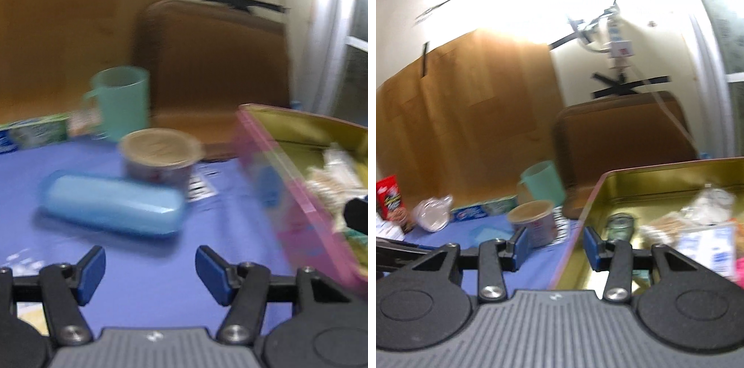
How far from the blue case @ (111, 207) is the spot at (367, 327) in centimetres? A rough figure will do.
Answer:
about 23cm
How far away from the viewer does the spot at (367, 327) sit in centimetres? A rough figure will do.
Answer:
about 5cm
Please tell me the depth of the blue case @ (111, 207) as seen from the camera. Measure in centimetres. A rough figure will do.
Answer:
about 25cm
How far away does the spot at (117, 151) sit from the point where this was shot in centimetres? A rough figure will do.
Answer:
about 38cm
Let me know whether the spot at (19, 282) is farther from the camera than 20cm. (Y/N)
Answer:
N
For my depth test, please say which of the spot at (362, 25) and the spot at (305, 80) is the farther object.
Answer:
the spot at (305, 80)
